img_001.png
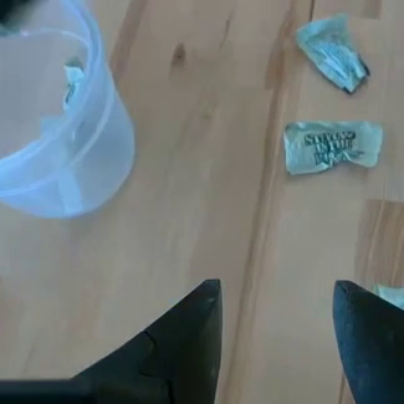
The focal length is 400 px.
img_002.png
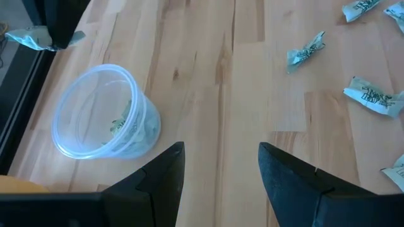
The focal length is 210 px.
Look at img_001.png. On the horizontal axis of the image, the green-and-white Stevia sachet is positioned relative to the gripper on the right.
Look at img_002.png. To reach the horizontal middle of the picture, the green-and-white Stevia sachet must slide left.
